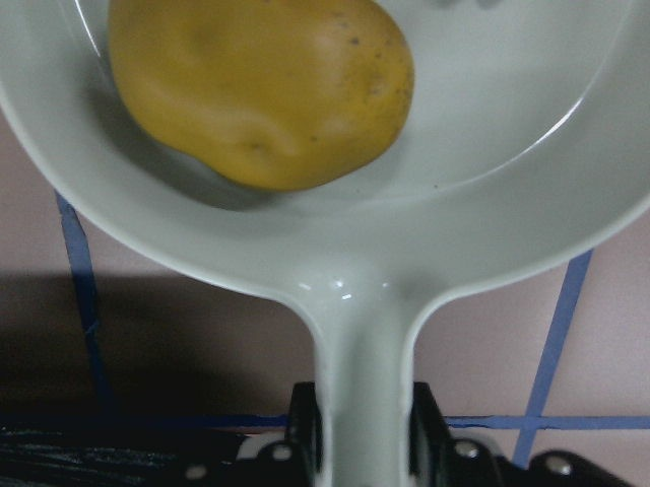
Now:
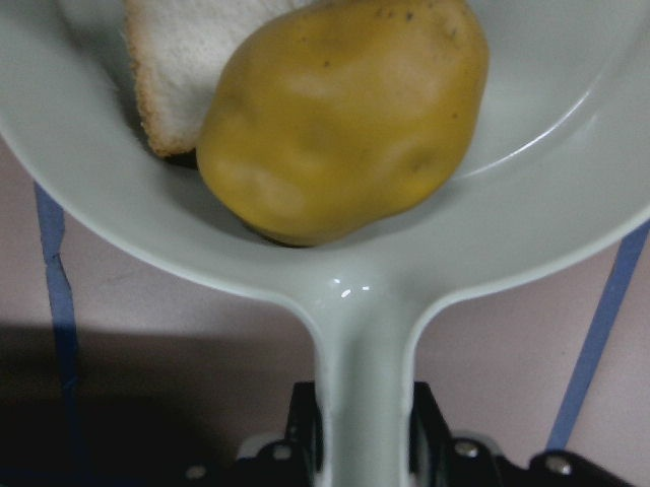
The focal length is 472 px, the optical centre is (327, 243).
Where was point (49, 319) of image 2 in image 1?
[67, 267]
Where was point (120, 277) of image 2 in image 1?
hidden
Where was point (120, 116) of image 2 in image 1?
hidden
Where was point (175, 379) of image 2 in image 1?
[189, 319]
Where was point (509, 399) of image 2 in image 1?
[503, 319]
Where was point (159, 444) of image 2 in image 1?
[179, 382]
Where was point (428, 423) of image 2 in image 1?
on the gripper
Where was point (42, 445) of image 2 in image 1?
[69, 390]
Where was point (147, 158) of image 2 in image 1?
hidden
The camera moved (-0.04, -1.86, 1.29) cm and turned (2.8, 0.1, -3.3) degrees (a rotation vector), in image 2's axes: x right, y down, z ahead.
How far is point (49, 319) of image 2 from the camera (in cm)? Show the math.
In image 1: (67, 267)
Lens distortion: small
Corrected for the turn = (67, 267) rotated by (-2.8, -0.1, 3.3) degrees = (64, 275)
Parallax in y = 275 - 319 = -44 px
Pixels from centre = 275 - 243 = 32 px
Depth = (focal length * move down - pixels from centre * move ahead) / parallax = (472 * (-1.86) - 32 * 1.29) / (-44) = (-877.92 - 41.28) / (-44) = -919.2 / (-44) = 20.9 cm
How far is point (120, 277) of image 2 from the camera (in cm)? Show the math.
In image 1: hidden, so can't triangulate
Depth ~ 20.2 cm
